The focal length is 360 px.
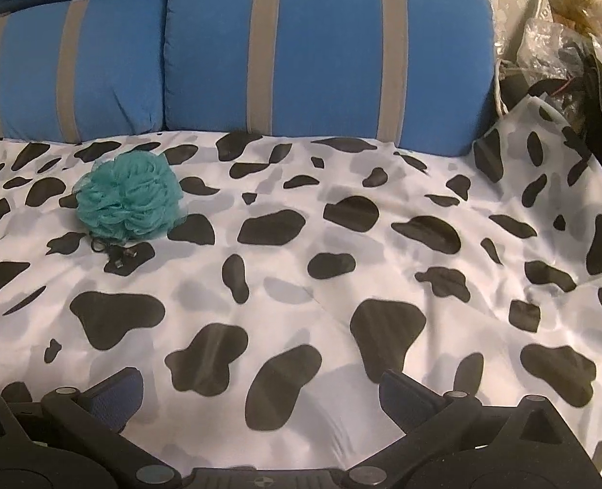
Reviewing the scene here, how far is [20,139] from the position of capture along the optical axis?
0.60 metres

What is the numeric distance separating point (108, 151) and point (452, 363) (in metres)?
0.64

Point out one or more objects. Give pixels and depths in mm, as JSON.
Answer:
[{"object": "cover", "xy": [317, 259], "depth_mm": 381}]

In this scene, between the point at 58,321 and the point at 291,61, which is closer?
the point at 58,321

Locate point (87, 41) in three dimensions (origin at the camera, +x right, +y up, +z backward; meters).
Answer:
(-0.394, 0.410, -0.534)

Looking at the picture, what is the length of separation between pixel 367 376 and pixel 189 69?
0.57 m

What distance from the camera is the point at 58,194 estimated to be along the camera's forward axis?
460mm

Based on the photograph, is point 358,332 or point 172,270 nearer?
point 358,332

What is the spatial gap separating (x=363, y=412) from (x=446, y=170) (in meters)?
0.45

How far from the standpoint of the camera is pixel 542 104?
0.45 metres

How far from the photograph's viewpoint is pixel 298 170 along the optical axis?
533 millimetres

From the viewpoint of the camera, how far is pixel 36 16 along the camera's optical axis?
1.613 ft

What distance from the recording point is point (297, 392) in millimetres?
268

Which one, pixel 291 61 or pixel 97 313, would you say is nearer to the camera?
pixel 97 313

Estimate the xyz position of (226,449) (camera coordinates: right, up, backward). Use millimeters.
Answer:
(-53, -152, -235)

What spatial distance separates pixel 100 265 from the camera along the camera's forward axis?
373 mm

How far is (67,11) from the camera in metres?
0.50

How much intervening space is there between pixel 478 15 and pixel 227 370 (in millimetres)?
678
